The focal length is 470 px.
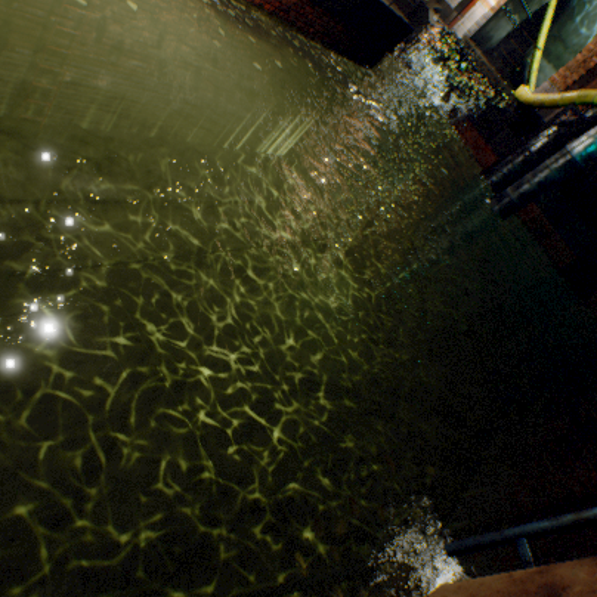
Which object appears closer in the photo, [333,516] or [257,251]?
[333,516]

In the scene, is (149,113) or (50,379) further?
(149,113)

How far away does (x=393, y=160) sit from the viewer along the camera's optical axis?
59.6 ft

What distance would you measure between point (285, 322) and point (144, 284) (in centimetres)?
388

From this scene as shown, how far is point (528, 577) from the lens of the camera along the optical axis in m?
2.94

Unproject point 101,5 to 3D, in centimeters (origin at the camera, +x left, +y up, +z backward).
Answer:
(285, 416, -681)

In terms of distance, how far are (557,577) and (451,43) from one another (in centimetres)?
1940

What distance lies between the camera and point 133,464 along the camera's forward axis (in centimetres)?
663

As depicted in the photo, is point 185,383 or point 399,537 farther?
point 399,537

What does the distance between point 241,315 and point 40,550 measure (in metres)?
6.27

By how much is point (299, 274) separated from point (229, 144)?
3820 mm

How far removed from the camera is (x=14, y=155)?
7.36 m

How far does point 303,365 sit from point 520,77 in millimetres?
22904

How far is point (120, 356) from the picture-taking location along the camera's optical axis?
741 cm

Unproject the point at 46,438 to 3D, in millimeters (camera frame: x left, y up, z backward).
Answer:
(3469, -1921, -5939)

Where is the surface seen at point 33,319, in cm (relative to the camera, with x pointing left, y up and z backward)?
(405, -33, -670)

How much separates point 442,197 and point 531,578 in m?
15.6

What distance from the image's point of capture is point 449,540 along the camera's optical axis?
925cm

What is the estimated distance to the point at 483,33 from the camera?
834 inches

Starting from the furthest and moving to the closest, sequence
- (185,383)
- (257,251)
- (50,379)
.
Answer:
(257,251) → (185,383) → (50,379)

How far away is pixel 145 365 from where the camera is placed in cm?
762

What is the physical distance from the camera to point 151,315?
27.5 feet

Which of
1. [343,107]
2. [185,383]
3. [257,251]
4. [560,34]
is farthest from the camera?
[560,34]
